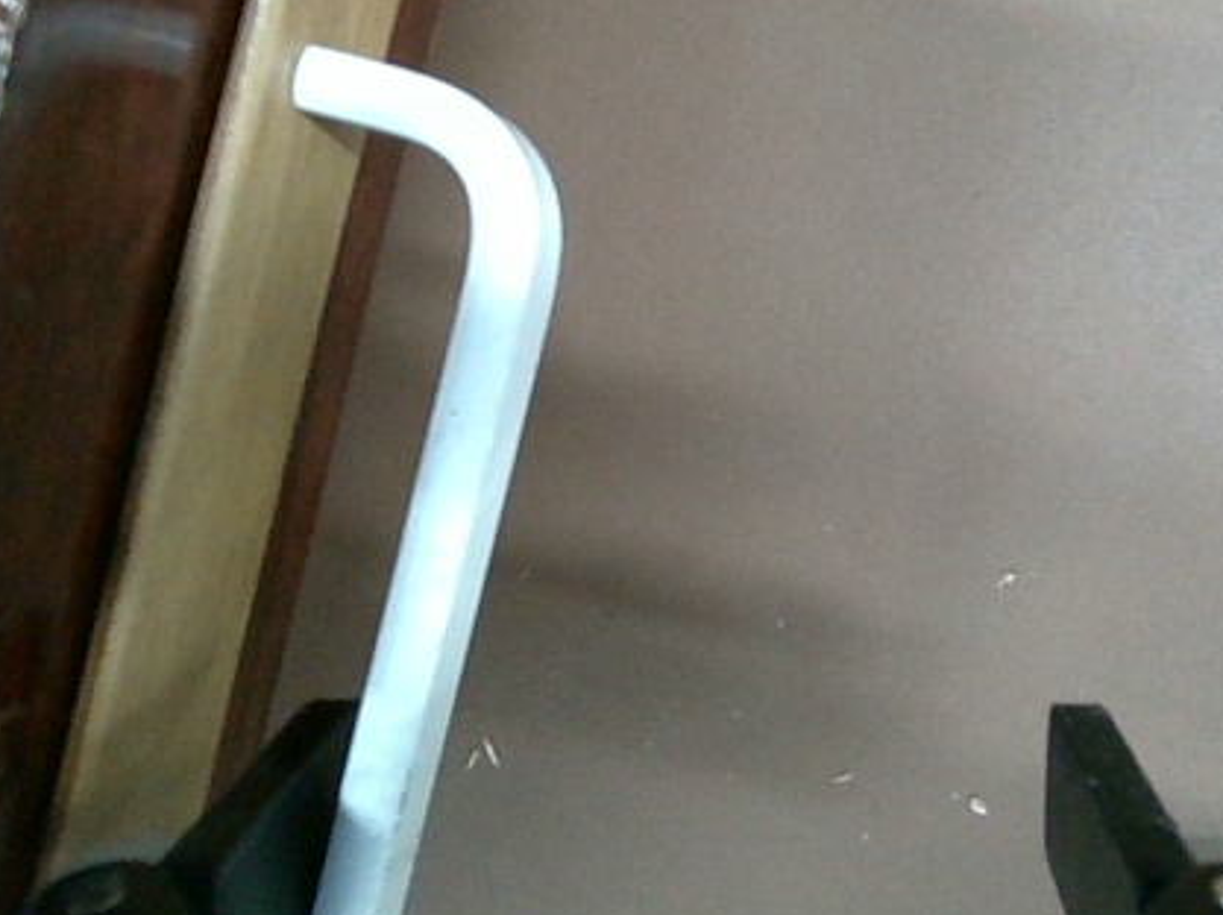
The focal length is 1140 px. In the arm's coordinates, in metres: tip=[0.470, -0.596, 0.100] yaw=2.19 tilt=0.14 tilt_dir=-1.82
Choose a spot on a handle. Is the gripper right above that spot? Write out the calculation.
Handle: at (453, 500)
Spot straight below the gripper: (781, 603)
Offset right in the picture ~ -0.020 m
Offset up in the picture ~ 0.045 m
Picture right, in the arm's axes = (cos(yaw), sin(yaw)) = (cos(2.19), sin(2.19)) = (-0.580, 0.814)
Picture up, in the arm's axes = (-sin(yaw), cos(yaw)) = (-0.814, -0.580)
Move = offset right * picture right + offset up * picture up = -0.020 * (-0.580, 0.814) + 0.045 * (-0.814, -0.580) = (-0.025, -0.042) m
Target = tip + move = (0.470, -0.596) + (-0.025, -0.042) = (0.445, -0.638) m
Distance to move = sqrt((-0.025)**2 + (-0.042)**2) = 0.049 m
Lined up (within 0.02 m)? 0.049 >= 0.02, so no
